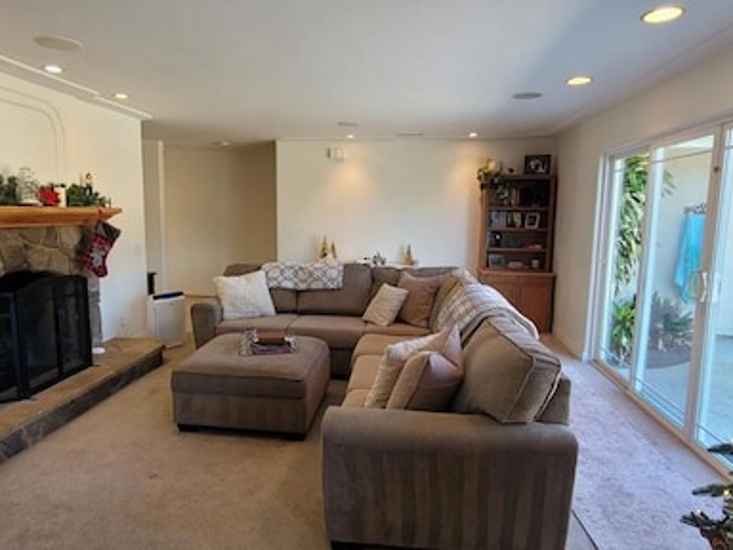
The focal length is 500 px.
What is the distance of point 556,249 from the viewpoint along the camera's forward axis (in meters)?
5.91

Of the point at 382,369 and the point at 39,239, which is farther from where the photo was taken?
the point at 39,239

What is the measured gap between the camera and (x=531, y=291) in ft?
19.4

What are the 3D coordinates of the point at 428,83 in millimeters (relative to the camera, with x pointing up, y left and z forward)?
(1364, -434, 3582)

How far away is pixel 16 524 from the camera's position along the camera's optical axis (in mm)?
2205

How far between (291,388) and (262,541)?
1011 mm

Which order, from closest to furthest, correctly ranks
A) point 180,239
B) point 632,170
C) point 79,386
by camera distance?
point 79,386 → point 632,170 → point 180,239

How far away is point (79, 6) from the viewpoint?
2.25 m

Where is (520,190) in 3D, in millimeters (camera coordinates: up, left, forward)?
(1014, -1825, 6071)

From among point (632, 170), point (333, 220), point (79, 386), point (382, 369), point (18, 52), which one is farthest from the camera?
point (333, 220)

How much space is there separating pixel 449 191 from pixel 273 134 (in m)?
2.29

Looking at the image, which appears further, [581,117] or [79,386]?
[581,117]

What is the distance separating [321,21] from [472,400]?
1899 millimetres

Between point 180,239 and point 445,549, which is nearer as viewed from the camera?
point 445,549

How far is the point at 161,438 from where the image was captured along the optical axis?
3.10 meters

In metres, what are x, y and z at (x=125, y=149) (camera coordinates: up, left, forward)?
(1.21, 2.34, 4.74)

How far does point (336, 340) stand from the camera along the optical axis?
4.08m

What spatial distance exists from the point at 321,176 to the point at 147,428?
158 inches

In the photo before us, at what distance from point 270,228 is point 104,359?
4058mm

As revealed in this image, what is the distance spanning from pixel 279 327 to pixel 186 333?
6.91 feet

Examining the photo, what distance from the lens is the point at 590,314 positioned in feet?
15.7

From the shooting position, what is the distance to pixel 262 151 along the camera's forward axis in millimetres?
7586

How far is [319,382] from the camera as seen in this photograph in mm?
3440
